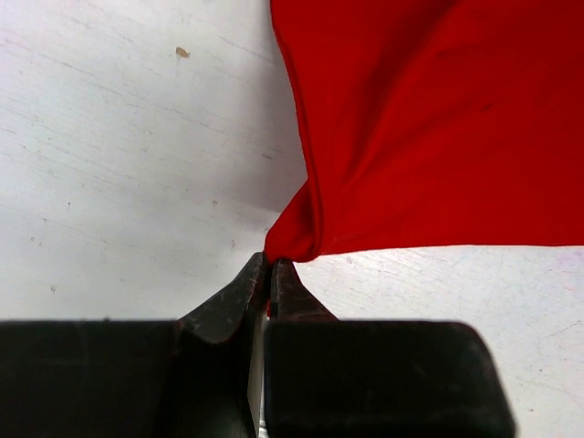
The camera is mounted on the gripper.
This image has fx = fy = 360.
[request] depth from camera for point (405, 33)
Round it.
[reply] 17cm
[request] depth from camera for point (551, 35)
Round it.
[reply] 17cm
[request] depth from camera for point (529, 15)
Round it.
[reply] 17cm
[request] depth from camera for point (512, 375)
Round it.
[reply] 26cm
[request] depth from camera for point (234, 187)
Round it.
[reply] 20cm
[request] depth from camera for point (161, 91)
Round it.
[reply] 19cm
